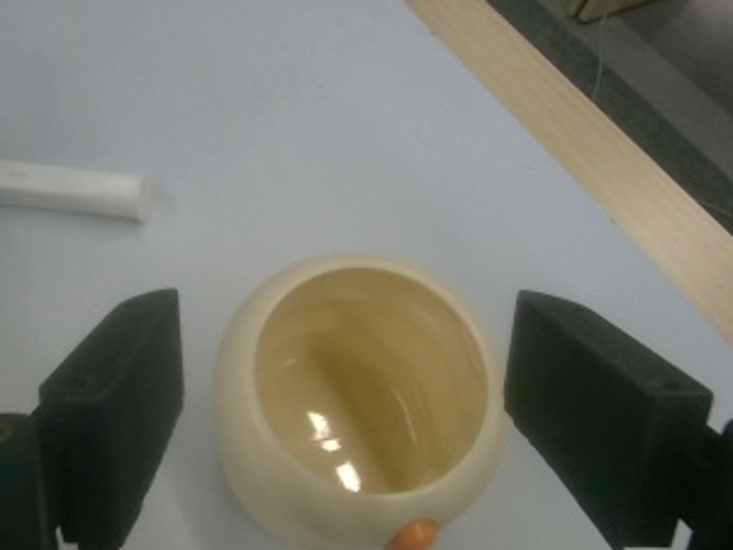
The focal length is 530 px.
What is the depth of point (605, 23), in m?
1.698
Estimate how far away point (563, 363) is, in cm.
8.4
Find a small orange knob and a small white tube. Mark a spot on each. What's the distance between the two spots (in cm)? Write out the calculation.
Small orange knob: pixel (410, 543), depth ≈ 16.0 cm
Small white tube: pixel (15, 183), depth ≈ 29.2 cm
Difference in the image plane ≈ 23.3 cm
Depth difference = 29.2 − 16.0 = 13.2 cm
Straight-line distance = √(difference in the image plane² + depth difference²) = √(23.3² + 13.2²) = 26.8 cm
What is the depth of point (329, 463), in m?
0.257
